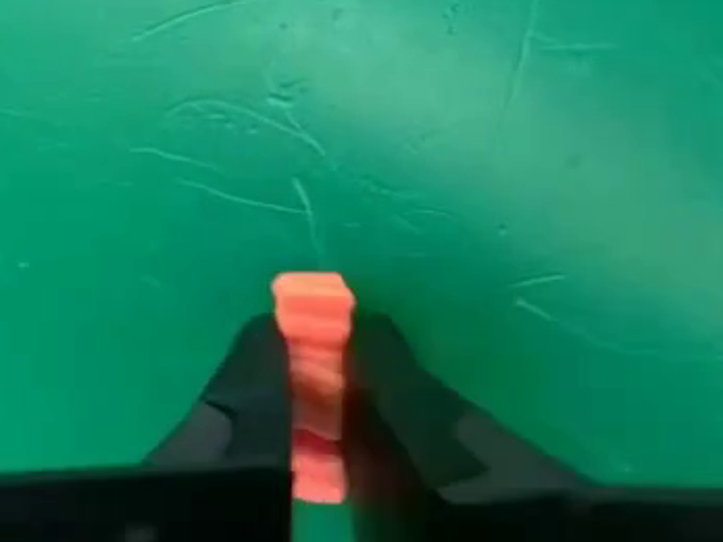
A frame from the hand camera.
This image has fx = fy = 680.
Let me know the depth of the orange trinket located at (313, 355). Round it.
About 4 in.
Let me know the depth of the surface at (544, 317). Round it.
About 4 in.
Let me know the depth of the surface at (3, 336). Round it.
About 4 in.
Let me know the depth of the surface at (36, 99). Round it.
About 4 in.
